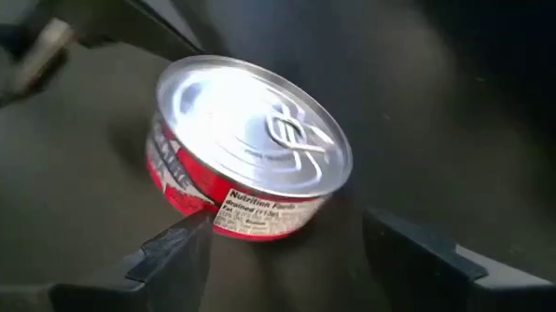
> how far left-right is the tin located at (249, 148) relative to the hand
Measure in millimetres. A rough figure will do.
16 to the left
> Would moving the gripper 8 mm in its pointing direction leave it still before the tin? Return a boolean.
true
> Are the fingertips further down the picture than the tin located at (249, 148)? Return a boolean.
true
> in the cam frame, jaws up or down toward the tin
up
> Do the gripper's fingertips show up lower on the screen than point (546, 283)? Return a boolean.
false
